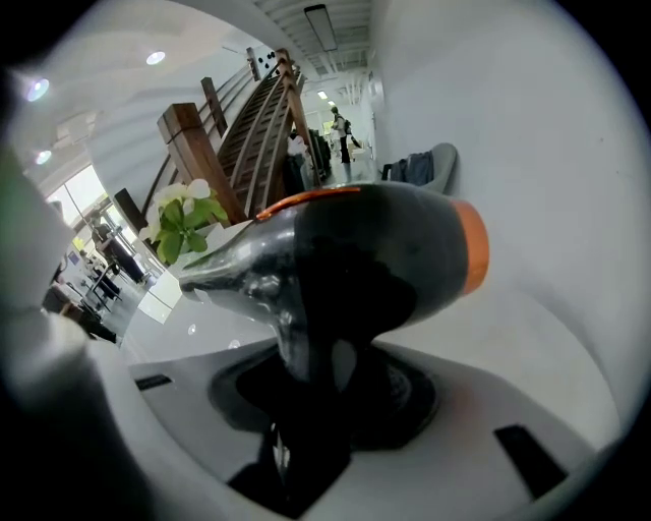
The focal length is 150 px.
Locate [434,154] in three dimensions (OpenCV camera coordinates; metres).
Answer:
(0.592, -0.587, 0.644)

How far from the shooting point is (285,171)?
1.662 meters

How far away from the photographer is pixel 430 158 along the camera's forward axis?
677 millimetres

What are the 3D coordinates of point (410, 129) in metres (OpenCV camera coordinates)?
(0.691, -1.089, 0.955)

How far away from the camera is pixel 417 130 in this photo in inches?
32.83

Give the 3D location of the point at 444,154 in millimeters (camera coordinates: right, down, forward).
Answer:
(583, -532, 566)

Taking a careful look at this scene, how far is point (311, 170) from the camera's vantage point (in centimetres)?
199.6

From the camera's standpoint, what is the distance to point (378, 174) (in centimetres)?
272.6

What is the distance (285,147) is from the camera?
5.284ft

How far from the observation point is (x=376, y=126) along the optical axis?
209.9 centimetres

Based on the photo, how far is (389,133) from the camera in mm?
1592

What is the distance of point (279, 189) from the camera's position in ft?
5.113
